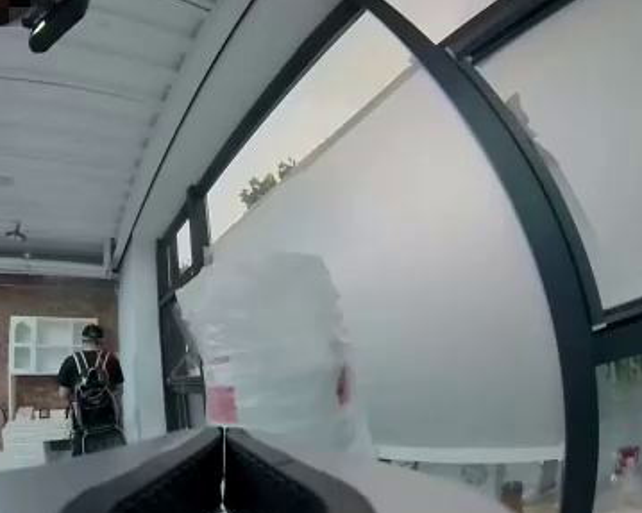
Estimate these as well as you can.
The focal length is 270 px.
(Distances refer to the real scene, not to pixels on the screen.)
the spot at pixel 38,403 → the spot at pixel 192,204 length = 107 inches
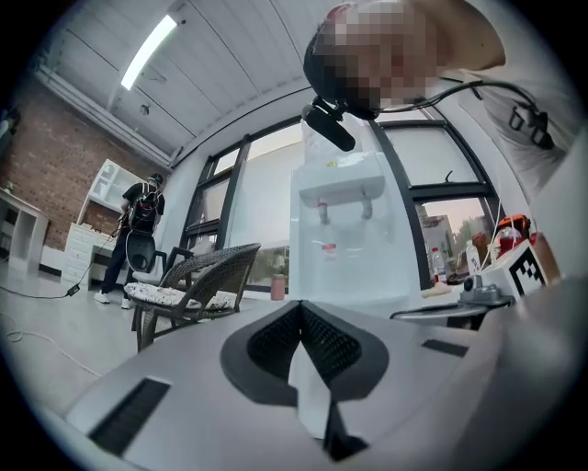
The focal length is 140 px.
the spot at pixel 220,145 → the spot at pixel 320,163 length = 96 inches
